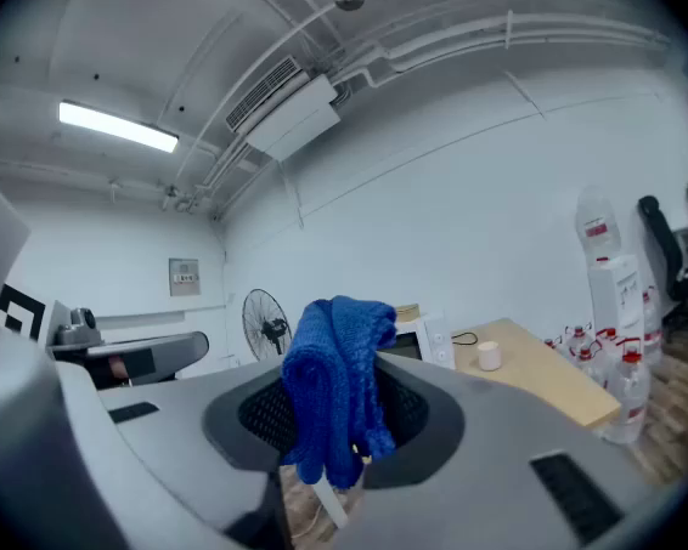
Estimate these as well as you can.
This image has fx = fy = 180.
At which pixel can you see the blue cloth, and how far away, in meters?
(337, 378), 0.08 meters

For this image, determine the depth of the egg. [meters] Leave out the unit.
no egg in view

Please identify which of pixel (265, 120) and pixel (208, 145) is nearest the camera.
pixel (265, 120)

